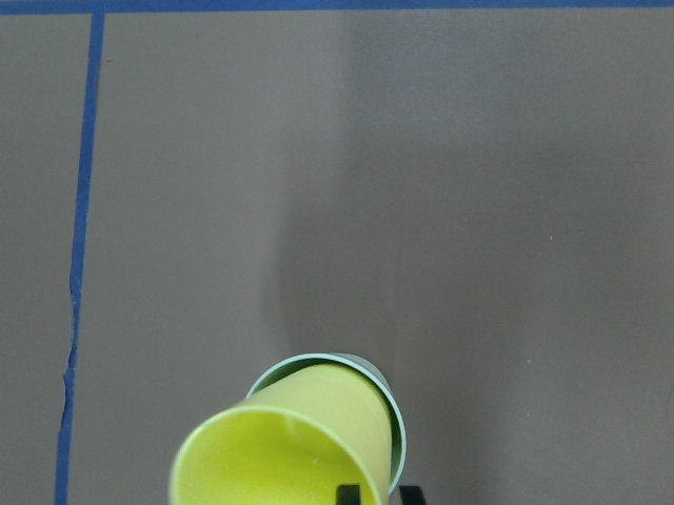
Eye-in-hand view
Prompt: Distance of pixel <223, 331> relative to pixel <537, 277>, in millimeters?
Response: 199 mm.

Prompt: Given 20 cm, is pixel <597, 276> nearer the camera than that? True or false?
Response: False.

